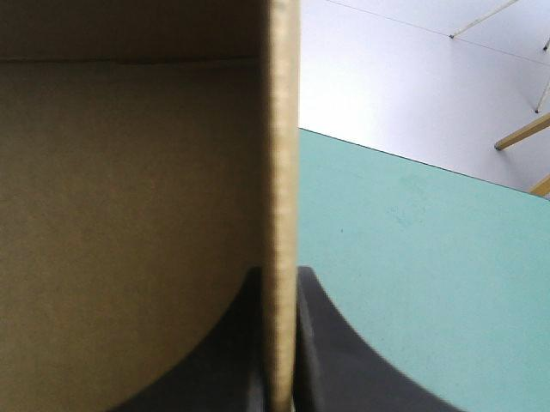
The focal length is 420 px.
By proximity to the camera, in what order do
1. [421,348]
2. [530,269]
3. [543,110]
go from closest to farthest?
1. [421,348]
2. [530,269]
3. [543,110]

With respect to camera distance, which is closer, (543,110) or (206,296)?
(206,296)

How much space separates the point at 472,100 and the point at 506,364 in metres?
1.910

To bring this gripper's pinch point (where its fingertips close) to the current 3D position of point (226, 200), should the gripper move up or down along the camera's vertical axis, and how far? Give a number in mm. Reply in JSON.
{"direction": "up", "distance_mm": 26}

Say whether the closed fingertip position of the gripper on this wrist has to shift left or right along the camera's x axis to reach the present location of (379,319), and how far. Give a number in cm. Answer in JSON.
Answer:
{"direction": "right", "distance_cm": 11.1}

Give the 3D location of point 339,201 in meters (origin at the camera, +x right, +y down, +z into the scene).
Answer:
(0.081, 0.019, 0.532)

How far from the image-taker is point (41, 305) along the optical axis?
0.574 feet

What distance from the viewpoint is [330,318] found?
9.0 centimetres

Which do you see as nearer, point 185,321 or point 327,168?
point 185,321

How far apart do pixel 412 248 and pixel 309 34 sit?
6.050 feet

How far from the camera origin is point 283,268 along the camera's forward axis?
3.04 inches

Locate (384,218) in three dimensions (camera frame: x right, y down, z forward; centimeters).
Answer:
(13.8, 4.1, 53.2)

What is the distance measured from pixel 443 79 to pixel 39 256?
7.501ft

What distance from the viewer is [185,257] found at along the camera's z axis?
0.560 ft

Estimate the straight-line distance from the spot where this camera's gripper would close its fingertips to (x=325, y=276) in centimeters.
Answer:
35.8

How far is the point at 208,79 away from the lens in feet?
0.554

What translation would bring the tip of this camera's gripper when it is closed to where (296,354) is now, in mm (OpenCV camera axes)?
(3, 0, -40)

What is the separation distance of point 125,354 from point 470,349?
0.407m

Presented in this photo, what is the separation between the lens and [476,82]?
86.81 inches

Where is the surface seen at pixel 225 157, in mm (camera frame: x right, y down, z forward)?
(-19, -11, 169)

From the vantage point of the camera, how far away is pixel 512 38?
8.188ft

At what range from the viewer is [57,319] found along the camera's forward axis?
175 millimetres

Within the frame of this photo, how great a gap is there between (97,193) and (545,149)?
2.254 metres

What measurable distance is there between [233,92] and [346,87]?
1.915 m

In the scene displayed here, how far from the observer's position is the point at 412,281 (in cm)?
48.9

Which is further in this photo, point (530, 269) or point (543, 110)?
point (543, 110)

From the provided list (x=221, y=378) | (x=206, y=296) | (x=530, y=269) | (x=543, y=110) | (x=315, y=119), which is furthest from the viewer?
(x=543, y=110)
